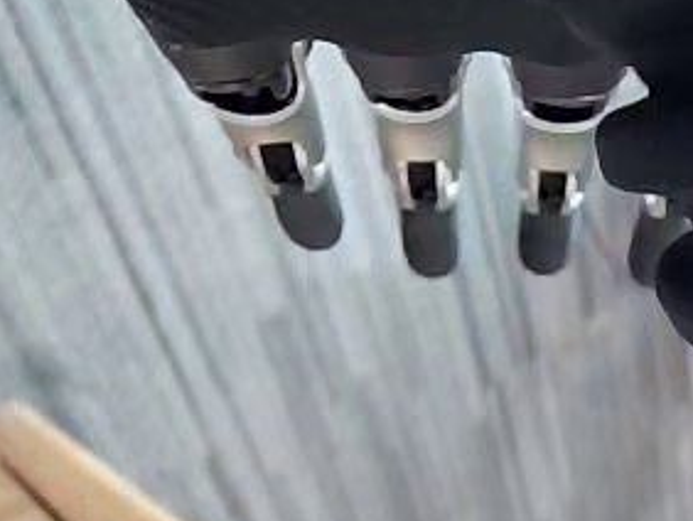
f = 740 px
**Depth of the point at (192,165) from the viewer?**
716 millimeters.

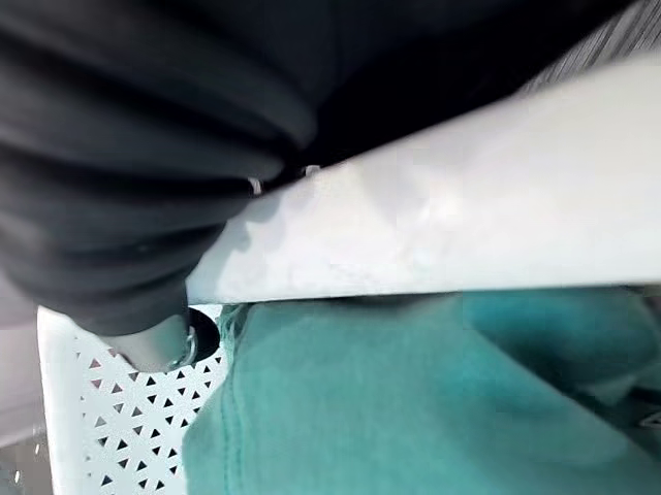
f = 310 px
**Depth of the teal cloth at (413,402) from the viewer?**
70 millimeters.

